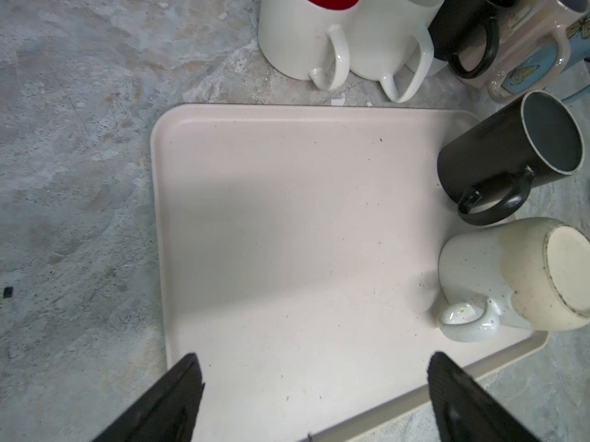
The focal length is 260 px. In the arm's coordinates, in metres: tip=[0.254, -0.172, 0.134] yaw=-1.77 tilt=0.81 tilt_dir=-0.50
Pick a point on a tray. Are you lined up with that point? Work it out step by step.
Tray: pixel (288, 237)
Where the gripper would land if lowered vertically: (263, 332)
Gap right in the picture ≈ 0.019 m
Gap up in the picture ≈ 0.071 m
Picture right, in the arm's axes = (cos(yaw), sin(yaw)) = (cos(-1.77), sin(-1.77)) = (-0.198, -0.980)
Picture up, in the arm's axes = (-sin(yaw), cos(yaw)) = (0.980, -0.198)
Move = gap right × picture right + gap up × picture up = 0.019 × (-0.198, -0.980) + 0.071 × (0.980, -0.198) = (0.066, -0.033) m
New position = tip + move = (0.254, -0.172) + (0.066, -0.033) = (0.320, -0.205) m
Length of the move = √(0.066² + (-0.033)²) = 0.074 m
Lined up (within 0.02 m)? 0.074 ≥ 0.02, so no
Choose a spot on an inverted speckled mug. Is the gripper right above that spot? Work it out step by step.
Inverted speckled mug: pixel (524, 273)
Where the gripper would land if lowered vertically: (263, 332)
Gap right in the picture ≈ 0.183 m
Gap up in the picture ≈ 0.039 m
Picture right, in the arm's axes = (cos(yaw), sin(yaw)) = (cos(-1.77), sin(-1.77)) = (-0.198, -0.980)
Picture up, in the arm's axes = (-sin(yaw), cos(yaw)) = (0.980, -0.198)
Move = gap right × picture right + gap up × picture up = 0.183 × (-0.198, -0.980) + 0.039 × (0.980, -0.198) = (0.002, -0.187) m
New position = tip + move = (0.254, -0.172) + (0.002, -0.187) = (0.256, -0.359) m
Length of the move = √(0.002² + (-0.187)²) = 0.187 m
Lined up (within 0.02 m)? 0.187 ≥ 0.02, so no
